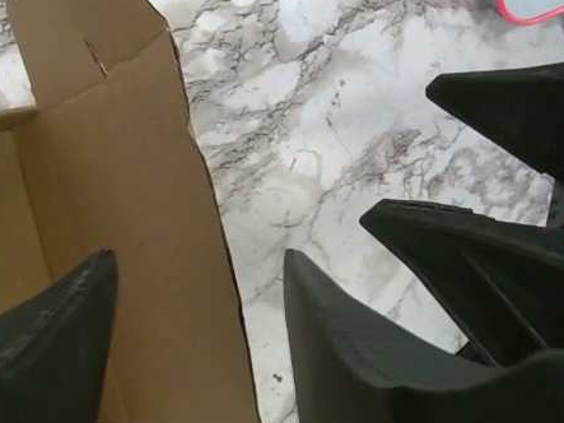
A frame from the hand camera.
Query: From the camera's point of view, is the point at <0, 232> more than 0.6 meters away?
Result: no
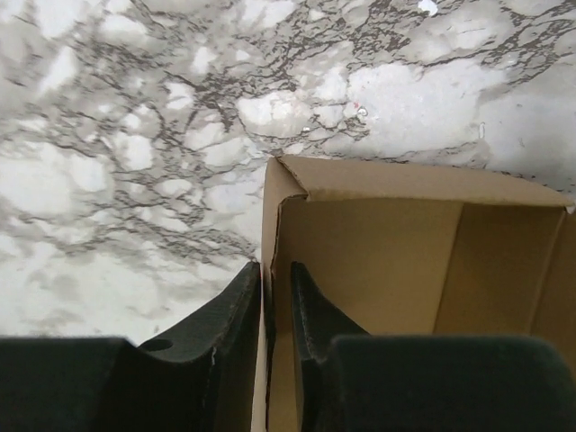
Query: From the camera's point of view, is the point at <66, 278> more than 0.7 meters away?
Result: no
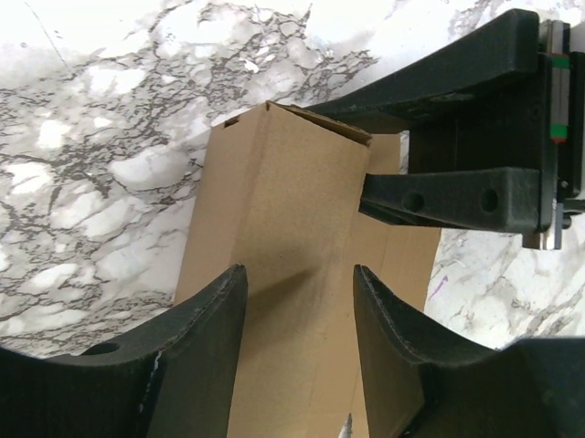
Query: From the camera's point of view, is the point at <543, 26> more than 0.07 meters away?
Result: yes
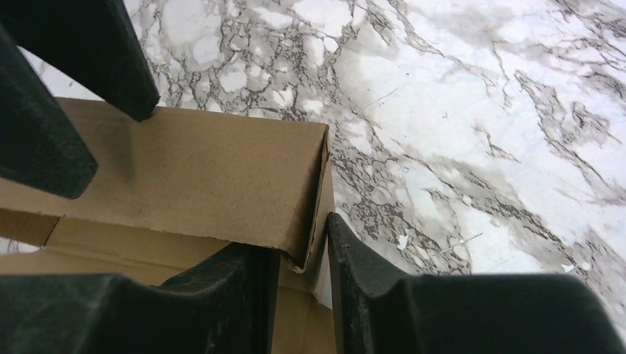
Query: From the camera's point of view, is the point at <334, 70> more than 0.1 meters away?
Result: yes
